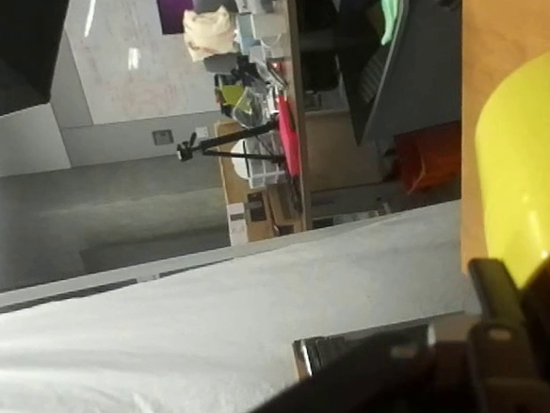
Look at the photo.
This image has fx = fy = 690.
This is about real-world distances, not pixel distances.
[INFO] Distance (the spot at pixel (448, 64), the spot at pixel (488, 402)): 2.29 meters
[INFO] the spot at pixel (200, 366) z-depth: 2.14 meters
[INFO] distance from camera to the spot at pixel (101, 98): 6.37 meters
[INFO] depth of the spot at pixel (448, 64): 2.26 meters
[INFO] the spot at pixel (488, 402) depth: 0.09 meters
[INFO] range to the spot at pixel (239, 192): 3.27 meters
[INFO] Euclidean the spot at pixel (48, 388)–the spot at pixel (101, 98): 4.52 meters
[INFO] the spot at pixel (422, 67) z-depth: 2.21 meters
